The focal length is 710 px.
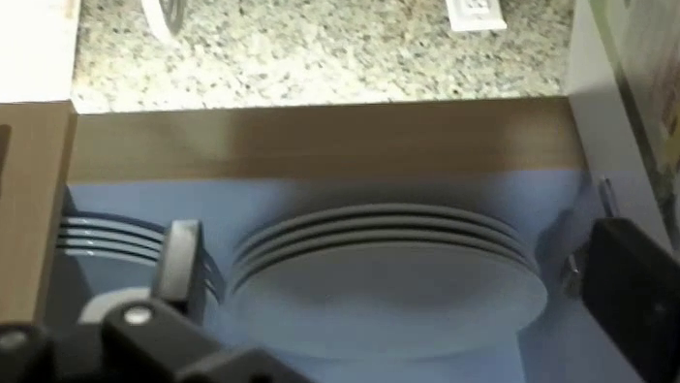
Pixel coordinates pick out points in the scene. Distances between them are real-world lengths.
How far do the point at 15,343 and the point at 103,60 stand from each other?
896 millimetres

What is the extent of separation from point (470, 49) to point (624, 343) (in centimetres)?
83.7

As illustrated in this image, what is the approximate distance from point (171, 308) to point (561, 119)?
0.462 m

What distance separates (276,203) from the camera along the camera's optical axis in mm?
544

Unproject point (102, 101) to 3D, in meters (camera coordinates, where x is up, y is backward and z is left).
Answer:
(0.118, -0.900, 0.311)

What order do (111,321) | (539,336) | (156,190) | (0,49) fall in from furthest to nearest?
(0,49) → (539,336) → (156,190) → (111,321)

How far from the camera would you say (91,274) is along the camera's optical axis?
0.560 m

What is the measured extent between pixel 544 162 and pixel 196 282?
0.425 metres

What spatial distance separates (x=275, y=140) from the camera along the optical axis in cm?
52.8

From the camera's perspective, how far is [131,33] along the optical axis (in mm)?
957

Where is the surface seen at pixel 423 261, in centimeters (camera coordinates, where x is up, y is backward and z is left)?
(-5.2, -54.0, -6.1)

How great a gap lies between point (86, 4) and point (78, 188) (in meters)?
0.557

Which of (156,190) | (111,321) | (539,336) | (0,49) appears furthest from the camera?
(0,49)

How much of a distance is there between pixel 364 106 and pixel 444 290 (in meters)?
0.164

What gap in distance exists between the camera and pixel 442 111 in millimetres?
543

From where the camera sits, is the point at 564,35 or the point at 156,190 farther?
the point at 564,35

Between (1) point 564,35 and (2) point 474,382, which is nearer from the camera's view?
(2) point 474,382

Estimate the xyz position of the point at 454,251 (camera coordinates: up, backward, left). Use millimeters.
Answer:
(-44, -530, -82)

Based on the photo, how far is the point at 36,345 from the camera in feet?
0.336

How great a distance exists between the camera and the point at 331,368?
0.734 meters

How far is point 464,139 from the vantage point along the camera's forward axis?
1.741ft

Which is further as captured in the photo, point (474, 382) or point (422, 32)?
point (422, 32)

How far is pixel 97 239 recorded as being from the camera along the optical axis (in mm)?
536
